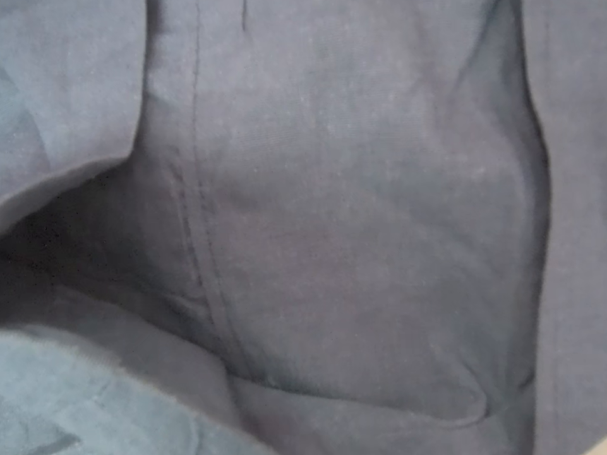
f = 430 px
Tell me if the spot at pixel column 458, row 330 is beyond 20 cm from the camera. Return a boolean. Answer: False
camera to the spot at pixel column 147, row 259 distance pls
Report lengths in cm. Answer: 13 cm from the camera.
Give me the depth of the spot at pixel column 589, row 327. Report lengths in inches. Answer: Somewhere near 4 in.
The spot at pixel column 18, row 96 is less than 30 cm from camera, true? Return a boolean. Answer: True
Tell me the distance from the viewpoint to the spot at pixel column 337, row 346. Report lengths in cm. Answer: That's 13 cm.
